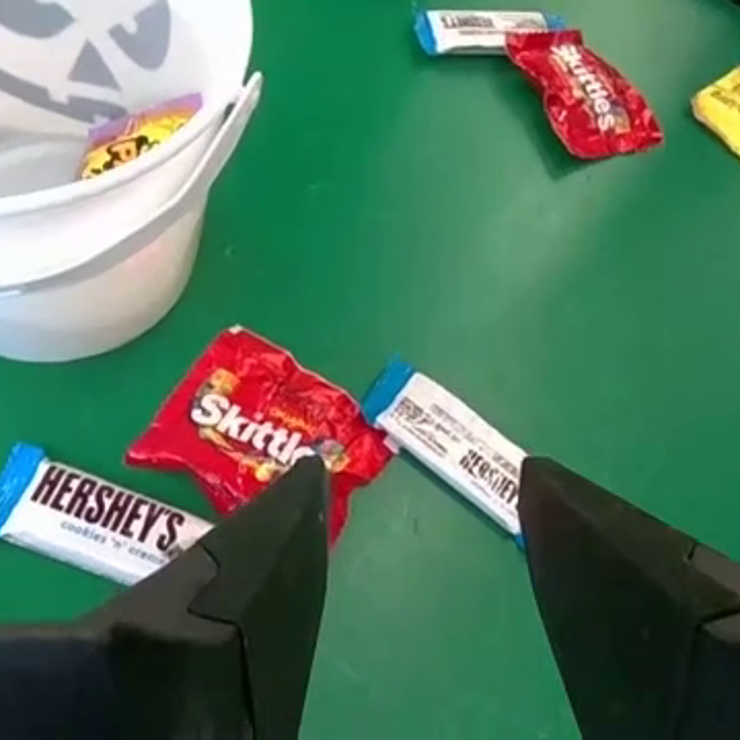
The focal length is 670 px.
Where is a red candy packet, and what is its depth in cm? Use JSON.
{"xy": [251, 414], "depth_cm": 25.4}
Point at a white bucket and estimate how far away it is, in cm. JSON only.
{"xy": [46, 270], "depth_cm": 17.2}
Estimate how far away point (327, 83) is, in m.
0.340
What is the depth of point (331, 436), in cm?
25.7
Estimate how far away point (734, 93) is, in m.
0.390
